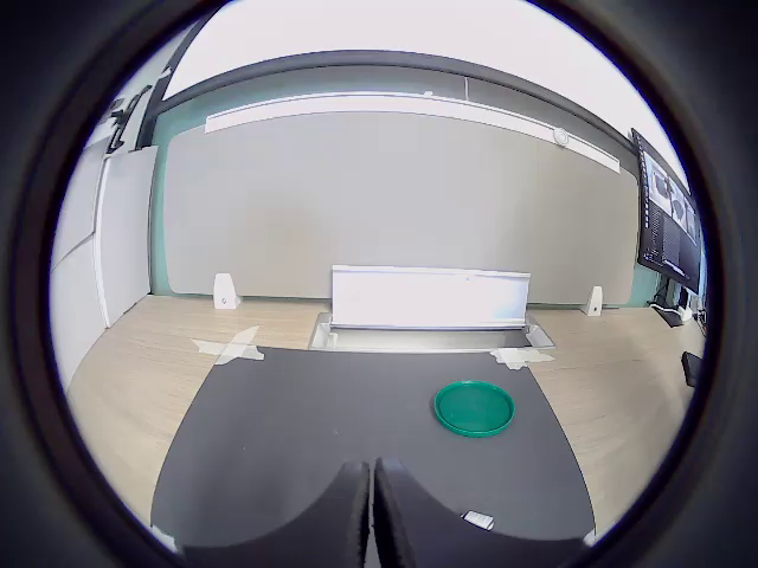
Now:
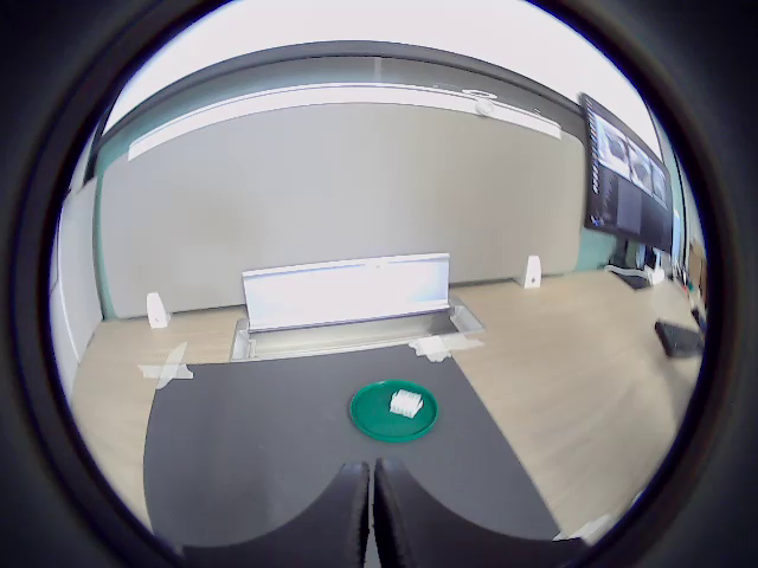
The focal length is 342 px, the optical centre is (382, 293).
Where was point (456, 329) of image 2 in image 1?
[530, 345]
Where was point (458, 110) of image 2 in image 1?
[539, 138]
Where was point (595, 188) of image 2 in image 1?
[646, 224]
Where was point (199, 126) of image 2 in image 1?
[295, 112]
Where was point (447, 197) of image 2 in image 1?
[531, 220]
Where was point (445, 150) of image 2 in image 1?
[532, 176]
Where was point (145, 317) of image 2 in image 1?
[209, 297]
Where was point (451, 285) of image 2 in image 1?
[528, 305]
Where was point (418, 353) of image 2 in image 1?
[498, 360]
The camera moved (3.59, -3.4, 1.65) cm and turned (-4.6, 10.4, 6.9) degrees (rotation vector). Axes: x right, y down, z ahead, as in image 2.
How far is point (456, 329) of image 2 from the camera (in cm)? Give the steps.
Match in image 1: (530, 345)
Lens distortion: too large to triangulate
Depth ≈ 46.4 cm
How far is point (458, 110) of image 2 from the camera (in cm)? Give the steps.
Match in image 1: (539, 138)
Lens distortion: too large to triangulate
Depth ≈ 41.7 cm
